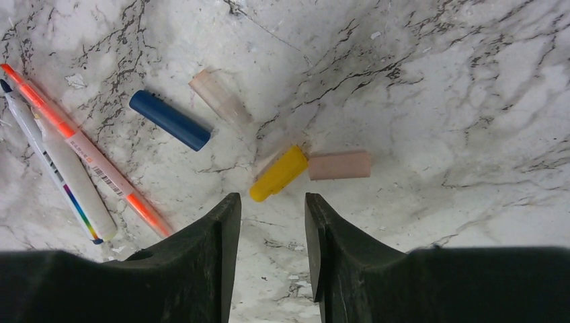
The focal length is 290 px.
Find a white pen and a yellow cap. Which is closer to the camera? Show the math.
White pen: pixel (56, 155), depth ≈ 17.7 cm
Yellow cap: pixel (292, 164), depth ≈ 15.3 cm
Compare the depths: 15.3 < 17.7
Closer to the camera: yellow cap
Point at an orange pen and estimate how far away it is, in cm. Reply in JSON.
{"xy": [78, 141], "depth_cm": 17.1}
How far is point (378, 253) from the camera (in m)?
0.07
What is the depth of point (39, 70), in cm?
15.4
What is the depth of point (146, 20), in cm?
12.7
